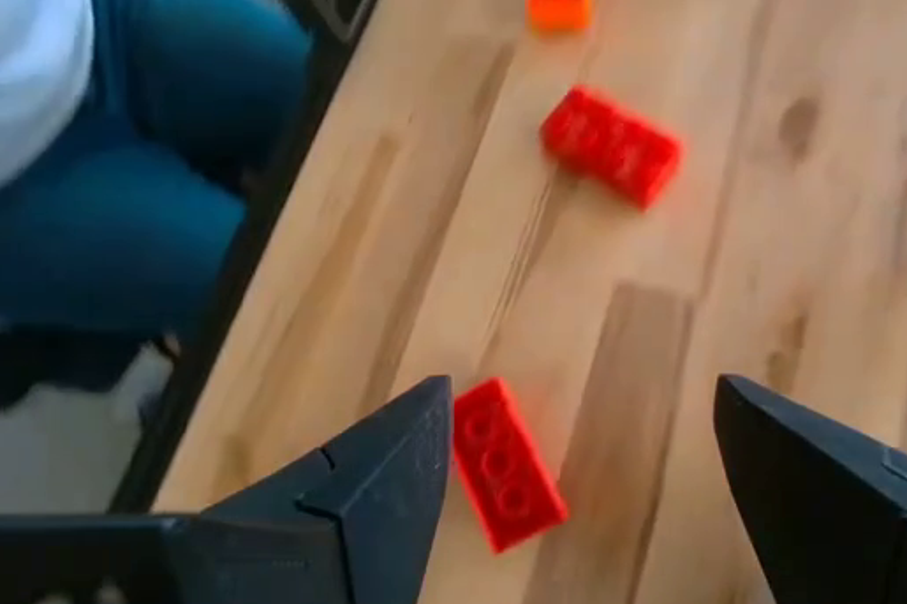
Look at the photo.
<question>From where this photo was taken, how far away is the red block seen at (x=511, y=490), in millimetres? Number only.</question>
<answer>228</answer>
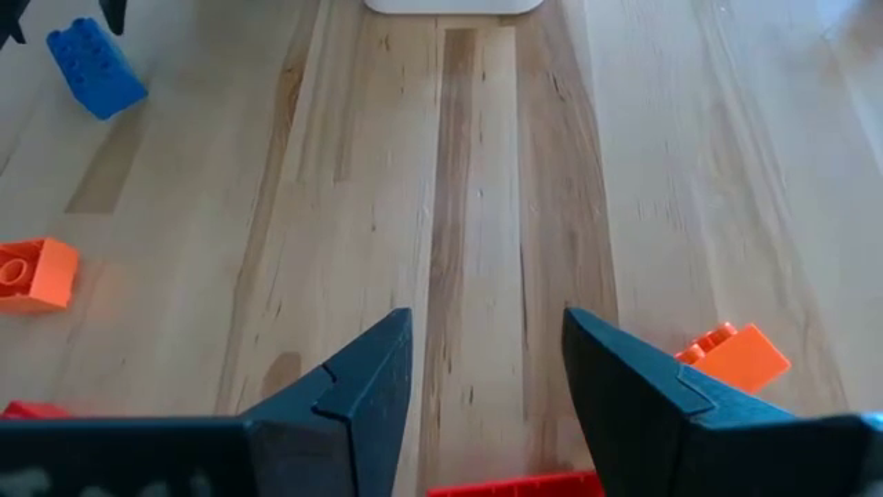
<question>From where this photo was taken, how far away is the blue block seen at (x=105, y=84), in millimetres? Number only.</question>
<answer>266</answer>
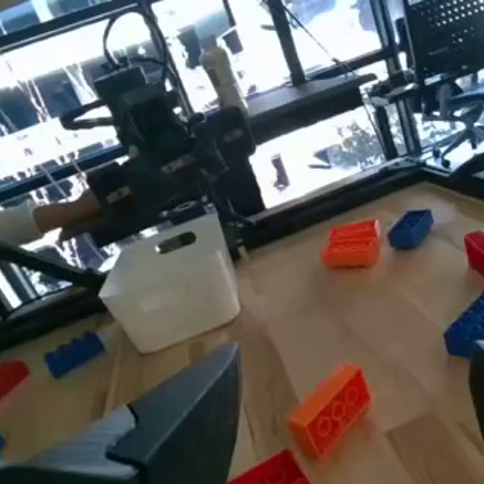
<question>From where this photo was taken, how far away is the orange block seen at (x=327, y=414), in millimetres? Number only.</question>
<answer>340</answer>
